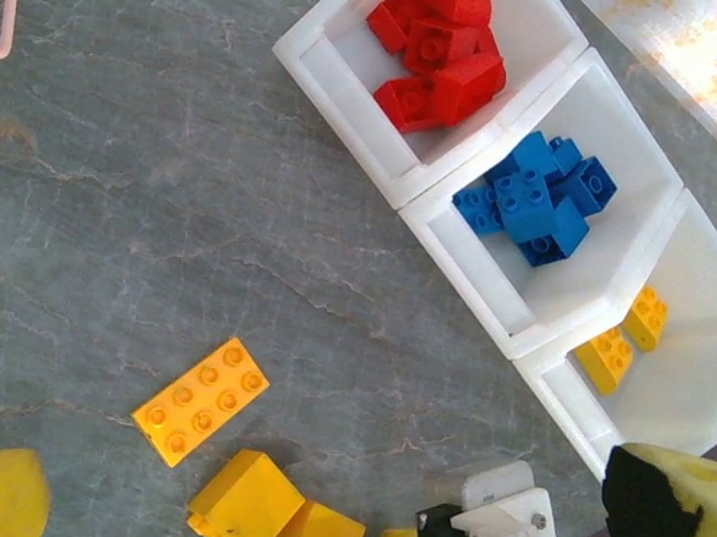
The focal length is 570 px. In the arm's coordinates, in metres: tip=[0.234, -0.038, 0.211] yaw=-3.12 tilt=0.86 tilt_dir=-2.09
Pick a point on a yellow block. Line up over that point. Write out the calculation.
Yellow block: at (249, 503)
Where the gripper would land: (107, 439)
Offset right in the picture ≈ 0.058 m
Offset up in the picture ≈ -0.028 m
Picture right, in the arm's axes = (cos(yaw), sin(yaw)) = (cos(-3.12), sin(-3.12)) = (-1.000, -0.022)
Picture up, in the arm's axes = (-sin(yaw), cos(yaw)) = (0.022, -1.000)
Move = offset right × picture right + offset up × picture up = 0.058 × (-1.000, -0.022) + (-0.028) × (0.022, -1.000) = (-0.059, 0.027) m
Goal = tip + move = (0.234, -0.038) + (-0.059, 0.027) = (0.175, -0.011) m
Distance to move = √((-0.059)² + 0.027²) = 0.065 m
Lined up before moving (within 0.02 m)? 0.065 ≥ 0.02, so no
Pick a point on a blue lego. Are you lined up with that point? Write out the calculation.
Blue lego: at (589, 185)
Where the gripper would land: (107, 439)
Offset right in the picture ≈ 0.311 m
Offset up in the picture ≈ 0.167 m
Picture right, in the arm's axes = (cos(yaw), sin(yaw)) = (cos(-3.12), sin(-3.12)) = (-1.000, -0.022)
Picture up, in the arm's axes = (-sin(yaw), cos(yaw)) = (0.022, -1.000)
Move = offset right × picture right + offset up × picture up = 0.311 × (-1.000, -0.022) + 0.167 × (0.022, -1.000) = (-0.307, -0.174) m
Goal = tip + move = (0.234, -0.038) + (-0.307, -0.174) = (-0.073, -0.212) m
Distance to move = √((-0.307)² + (-0.174)²) = 0.353 m
Lined up (within 0.02 m)? 0.353 ≥ 0.02, so no
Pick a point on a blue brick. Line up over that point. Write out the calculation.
Blue brick: at (557, 246)
Where the gripper would land: (107, 439)
Offset right in the picture ≈ 0.289 m
Offset up in the picture ≈ 0.123 m
Picture right, in the arm's axes = (cos(yaw), sin(yaw)) = (cos(-3.12), sin(-3.12)) = (-1.000, -0.022)
Picture up, in the arm's axes = (-sin(yaw), cos(yaw)) = (0.022, -1.000)
Move = offset right × picture right + offset up × picture up = 0.289 × (-1.000, -0.022) + 0.123 × (0.022, -1.000) = (-0.286, -0.129) m
Goal = tip + move = (0.234, -0.038) + (-0.286, -0.129) = (-0.052, -0.167) m
Distance to move = √((-0.286)² + (-0.129)²) = 0.314 m
Lined up before moving (within 0.02 m)? 0.314 ≥ 0.02, so no
